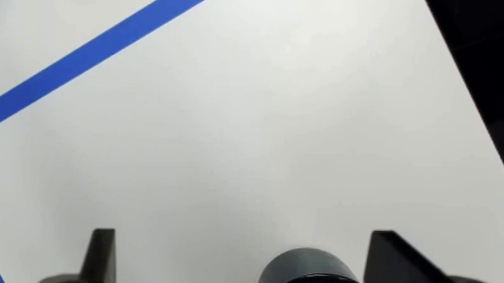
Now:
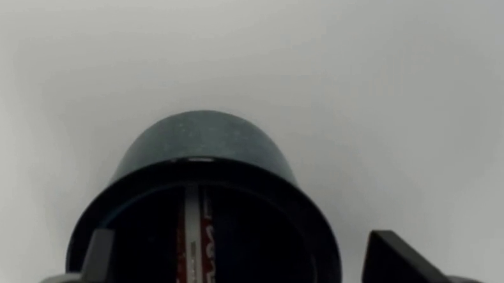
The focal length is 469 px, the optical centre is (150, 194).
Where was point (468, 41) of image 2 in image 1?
[444, 222]
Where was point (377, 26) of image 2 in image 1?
[396, 215]
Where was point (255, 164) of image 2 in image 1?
out of view
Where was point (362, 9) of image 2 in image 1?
[388, 207]
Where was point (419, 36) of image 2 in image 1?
[418, 220]
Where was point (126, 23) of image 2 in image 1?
[268, 211]
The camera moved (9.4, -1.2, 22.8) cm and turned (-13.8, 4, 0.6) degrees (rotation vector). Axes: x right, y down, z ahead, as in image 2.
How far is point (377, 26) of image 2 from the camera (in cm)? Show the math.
Same point in image 1: (396, 215)
Lens distortion: small
Corrected for the turn = (396, 215) rotated by (13.8, -4, -0.6) degrees = (359, 100)
Shift in y = 100 − 26 = 74 px
Pixels from centre = 100 − 194 = -94 px
Depth = (focal length × move down − pixels from centre × move ahead) ÷ shift = (469 × (-1.2) − (-94) × 22.8) ÷ 74 = (-562.8 − (-2143.2)) ÷ 74 = 1580.4 ÷ 74 = 21.4 cm
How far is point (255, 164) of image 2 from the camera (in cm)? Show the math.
Same point in image 1: out of view, so can't triangulate
Depth ≈ 15.7 cm
